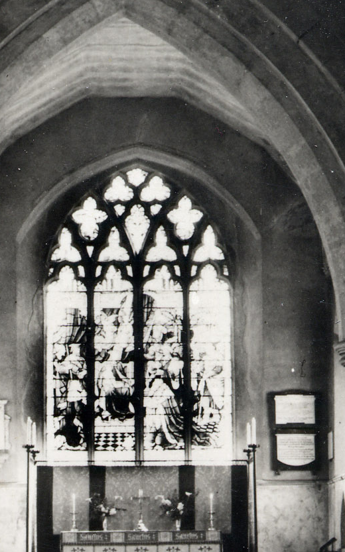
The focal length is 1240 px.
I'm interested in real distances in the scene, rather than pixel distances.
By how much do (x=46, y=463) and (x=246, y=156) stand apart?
491cm

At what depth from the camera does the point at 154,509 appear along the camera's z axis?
16332mm

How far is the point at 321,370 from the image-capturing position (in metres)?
16.2

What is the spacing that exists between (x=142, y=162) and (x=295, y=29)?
25.3 ft

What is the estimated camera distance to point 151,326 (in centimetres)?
1717

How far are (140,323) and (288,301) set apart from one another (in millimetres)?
2144

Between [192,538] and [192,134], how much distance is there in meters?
5.43

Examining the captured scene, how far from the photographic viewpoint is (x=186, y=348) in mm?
17074

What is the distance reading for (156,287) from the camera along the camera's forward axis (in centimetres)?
1729

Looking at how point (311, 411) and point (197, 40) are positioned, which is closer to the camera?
point (197, 40)

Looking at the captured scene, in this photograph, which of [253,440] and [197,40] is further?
[253,440]

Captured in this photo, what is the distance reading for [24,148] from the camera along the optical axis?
656 inches

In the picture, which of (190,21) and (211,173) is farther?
(211,173)

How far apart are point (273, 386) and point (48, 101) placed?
4697 mm

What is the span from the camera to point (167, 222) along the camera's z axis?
56.8 ft

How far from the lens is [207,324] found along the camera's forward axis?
17170mm

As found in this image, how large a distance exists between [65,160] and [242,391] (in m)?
3.95

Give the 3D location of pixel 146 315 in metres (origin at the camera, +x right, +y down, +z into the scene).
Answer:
(-0.37, 0.55, 17.21)

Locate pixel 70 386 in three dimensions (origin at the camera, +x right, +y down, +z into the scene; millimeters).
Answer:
(-1401, 1515, 16944)

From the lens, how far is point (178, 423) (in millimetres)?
16855

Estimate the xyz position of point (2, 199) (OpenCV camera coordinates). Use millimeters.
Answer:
(-2266, -1020, 16498)
